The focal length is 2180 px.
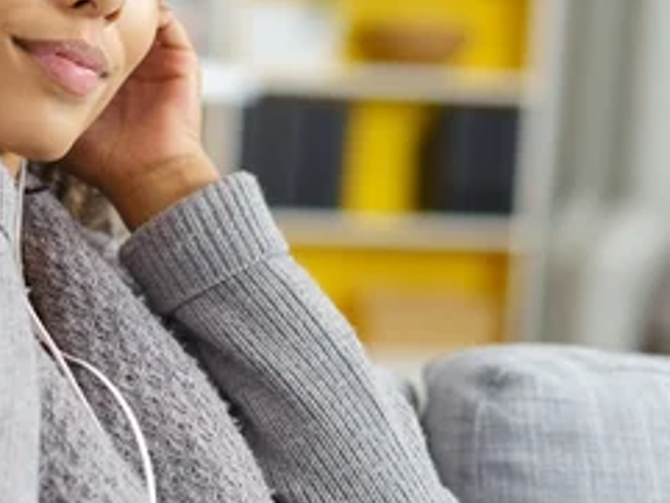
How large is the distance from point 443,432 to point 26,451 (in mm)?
553

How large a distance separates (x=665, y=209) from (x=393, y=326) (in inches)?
29.3

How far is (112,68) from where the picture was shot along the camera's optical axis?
1360 mm

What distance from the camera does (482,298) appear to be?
5.61 meters

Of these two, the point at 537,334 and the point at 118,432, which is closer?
the point at 118,432

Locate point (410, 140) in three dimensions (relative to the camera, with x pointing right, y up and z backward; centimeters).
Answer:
(19, 28, -556)

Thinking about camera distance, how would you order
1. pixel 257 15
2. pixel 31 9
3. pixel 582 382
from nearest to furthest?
1. pixel 31 9
2. pixel 582 382
3. pixel 257 15

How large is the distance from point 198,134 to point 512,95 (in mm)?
3987

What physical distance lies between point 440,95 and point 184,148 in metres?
3.95

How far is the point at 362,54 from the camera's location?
553cm

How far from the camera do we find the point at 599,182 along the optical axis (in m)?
5.82

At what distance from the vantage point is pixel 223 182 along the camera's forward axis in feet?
4.82

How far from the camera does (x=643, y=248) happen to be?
5.47 m

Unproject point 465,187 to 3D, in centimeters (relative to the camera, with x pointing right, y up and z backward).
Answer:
(32, 16, -548)

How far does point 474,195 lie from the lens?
5488 millimetres

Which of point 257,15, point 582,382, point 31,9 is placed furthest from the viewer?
point 257,15

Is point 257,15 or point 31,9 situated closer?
point 31,9

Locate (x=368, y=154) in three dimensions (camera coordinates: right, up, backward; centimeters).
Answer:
(8, 25, -554)

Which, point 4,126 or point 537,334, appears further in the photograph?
point 537,334

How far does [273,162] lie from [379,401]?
3914 mm

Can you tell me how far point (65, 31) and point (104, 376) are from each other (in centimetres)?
21

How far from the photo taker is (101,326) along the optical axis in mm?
1361

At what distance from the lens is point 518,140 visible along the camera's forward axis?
547 cm
